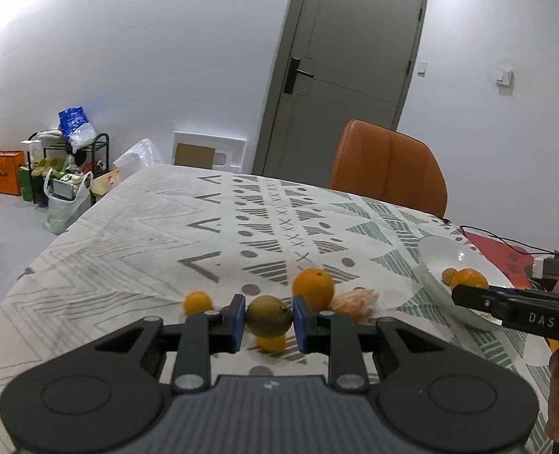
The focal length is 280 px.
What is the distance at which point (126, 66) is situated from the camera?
4.280 feet

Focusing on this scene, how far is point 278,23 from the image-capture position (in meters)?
1.308

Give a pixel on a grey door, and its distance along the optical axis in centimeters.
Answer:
(347, 70), 148.4 centimeters

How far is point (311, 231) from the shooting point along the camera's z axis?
0.381 m

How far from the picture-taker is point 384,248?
39.3 cm

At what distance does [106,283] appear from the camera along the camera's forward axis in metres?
0.213

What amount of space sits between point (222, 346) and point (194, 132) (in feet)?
5.567

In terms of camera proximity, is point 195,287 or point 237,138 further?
point 237,138

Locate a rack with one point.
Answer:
(100, 138)

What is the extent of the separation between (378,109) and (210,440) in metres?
1.901

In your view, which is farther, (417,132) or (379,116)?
(379,116)

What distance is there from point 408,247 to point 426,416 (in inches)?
16.46

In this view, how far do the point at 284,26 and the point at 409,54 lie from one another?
2.796ft

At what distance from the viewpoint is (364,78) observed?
1.515 m

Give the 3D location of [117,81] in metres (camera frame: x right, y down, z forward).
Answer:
(-1.011, -0.931, 1.341)

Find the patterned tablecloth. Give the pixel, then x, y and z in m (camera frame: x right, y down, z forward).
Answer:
(144, 248), at (-0.144, 0.022, 0.269)

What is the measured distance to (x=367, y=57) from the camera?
144.4 centimetres

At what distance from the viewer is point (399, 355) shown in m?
0.068

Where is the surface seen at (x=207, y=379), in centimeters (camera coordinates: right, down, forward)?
(-1.8, 3.8, 5.9)

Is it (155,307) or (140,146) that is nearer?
(155,307)

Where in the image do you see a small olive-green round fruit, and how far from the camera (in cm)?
[268,314], 12.9 cm
